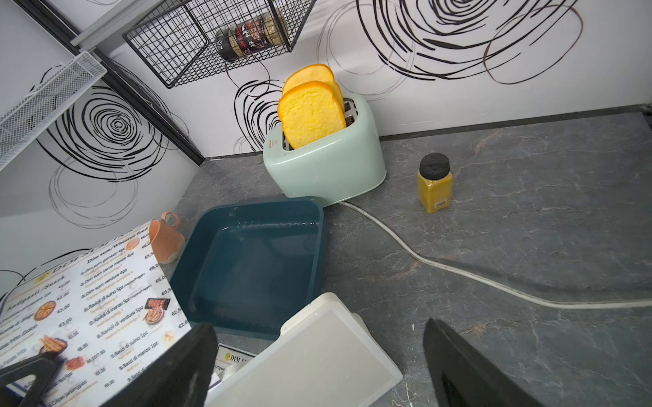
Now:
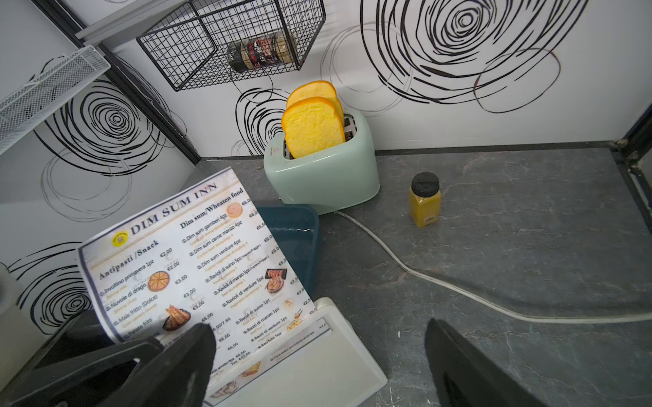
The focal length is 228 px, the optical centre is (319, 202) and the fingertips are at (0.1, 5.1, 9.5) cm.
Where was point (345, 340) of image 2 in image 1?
[354, 337]
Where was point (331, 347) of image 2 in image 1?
[340, 345]
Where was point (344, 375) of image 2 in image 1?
[356, 373]
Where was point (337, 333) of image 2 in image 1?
[345, 330]
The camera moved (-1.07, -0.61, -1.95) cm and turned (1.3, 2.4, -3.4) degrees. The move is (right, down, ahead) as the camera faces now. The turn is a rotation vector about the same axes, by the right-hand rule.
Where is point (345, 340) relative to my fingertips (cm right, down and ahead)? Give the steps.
Match in image 1: (354, 337)
Lens distortion: small, but non-square pixels can throw off triangulation
Estimated depth ≈ 25.3 cm
Right of the camera ≈ 2.9 cm
Down from the camera ≈ 14.3 cm
Offset = (right, down, depth) − fingertips = (2.9, 14.3, 25.3) − (0.1, 5.1, 9.5) = (2.8, 9.2, 15.8) cm
Would closing now pinch that exact spot? no
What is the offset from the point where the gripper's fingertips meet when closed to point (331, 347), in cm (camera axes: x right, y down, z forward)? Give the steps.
Match in image 1: (340, 345)
Lens distortion: small
With the camera's turn undone = (340, 345) rotated by (-1.3, -2.4, 3.4) degrees = (322, 353)
Disparity in x = 322 − 331 = -9 px, too small to triangulate
Estimated depth ≈ 25.0 cm
Right of the camera ≈ 1.3 cm
Down from the camera ≈ 14.8 cm
Offset = (right, down, depth) − fingertips = (1.3, 14.8, 25.0) − (0.1, 5.1, 9.5) = (1.2, 9.7, 15.5) cm
Would closing now pinch that exact spot? no
